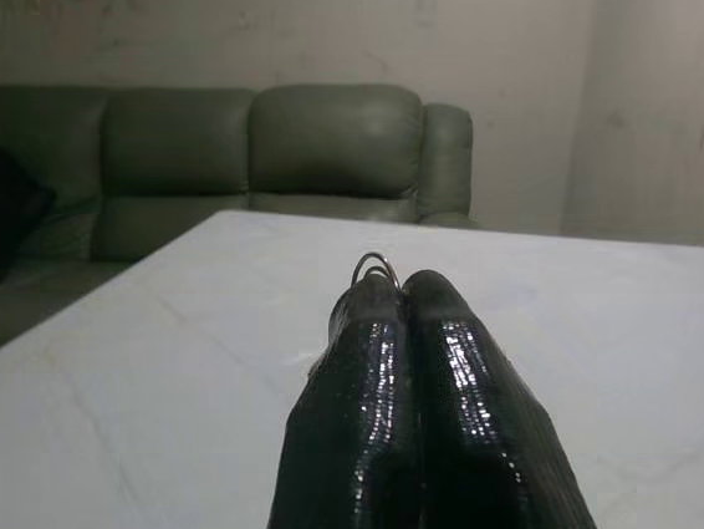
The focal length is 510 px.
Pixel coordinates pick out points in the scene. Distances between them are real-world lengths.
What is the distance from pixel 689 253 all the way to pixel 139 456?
2.858 ft

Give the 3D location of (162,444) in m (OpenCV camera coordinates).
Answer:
(-0.114, 0.109, 0.307)

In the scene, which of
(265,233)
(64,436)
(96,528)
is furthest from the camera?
(265,233)

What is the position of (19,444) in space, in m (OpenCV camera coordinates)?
(-0.198, 0.107, 0.304)

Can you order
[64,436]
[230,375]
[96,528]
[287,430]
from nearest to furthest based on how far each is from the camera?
1. [287,430]
2. [96,528]
3. [64,436]
4. [230,375]

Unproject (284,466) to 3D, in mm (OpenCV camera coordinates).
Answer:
(-8, 25, 62)

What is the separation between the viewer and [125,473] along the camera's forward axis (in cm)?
28.4

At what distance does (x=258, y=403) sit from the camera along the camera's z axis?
1.141 ft

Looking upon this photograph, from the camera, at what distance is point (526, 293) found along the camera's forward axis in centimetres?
56.6

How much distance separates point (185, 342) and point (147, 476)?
15.3cm

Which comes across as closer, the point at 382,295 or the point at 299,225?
the point at 382,295

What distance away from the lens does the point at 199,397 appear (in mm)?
353

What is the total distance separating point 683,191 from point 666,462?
2.991 feet

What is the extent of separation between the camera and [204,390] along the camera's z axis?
1.184 feet

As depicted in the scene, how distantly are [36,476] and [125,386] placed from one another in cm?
8.8

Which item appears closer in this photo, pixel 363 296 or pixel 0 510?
pixel 363 296

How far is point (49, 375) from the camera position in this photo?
1.231 ft

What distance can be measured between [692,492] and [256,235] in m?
0.678

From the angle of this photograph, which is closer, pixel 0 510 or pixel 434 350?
pixel 434 350

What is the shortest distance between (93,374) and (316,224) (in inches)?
21.38

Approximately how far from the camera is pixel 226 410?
0.341 metres

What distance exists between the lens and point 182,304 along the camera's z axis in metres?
0.496

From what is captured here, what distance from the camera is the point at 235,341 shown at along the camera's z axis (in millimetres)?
428
